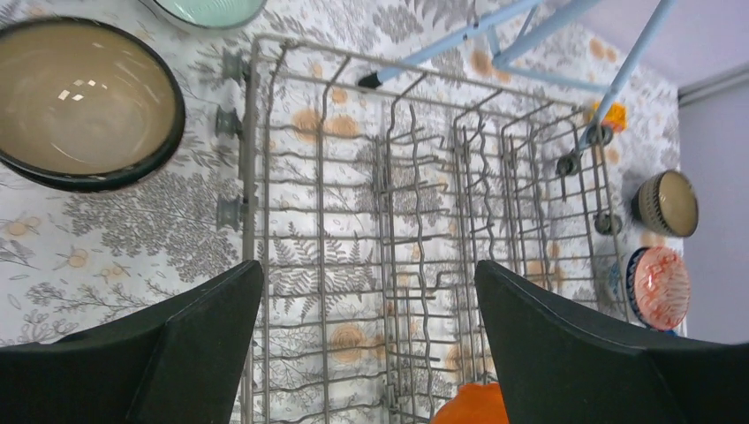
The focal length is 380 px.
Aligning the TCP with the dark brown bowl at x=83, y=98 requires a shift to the left.
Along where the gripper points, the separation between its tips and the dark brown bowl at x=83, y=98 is 17.6 centimeters.
